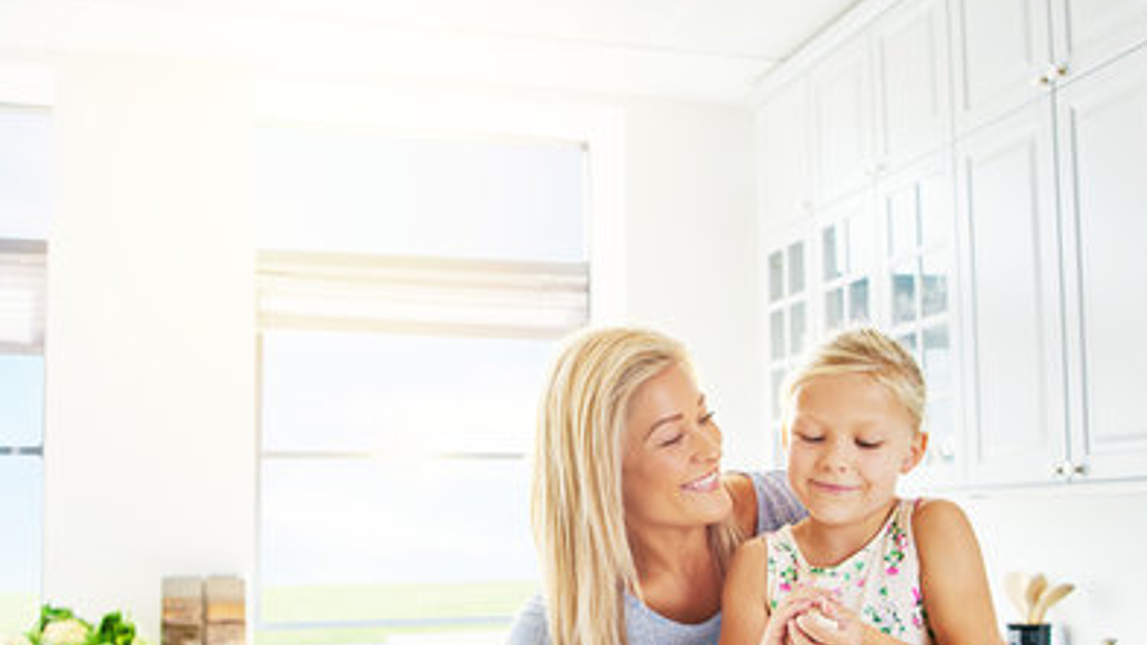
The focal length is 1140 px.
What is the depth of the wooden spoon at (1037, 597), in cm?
292.0
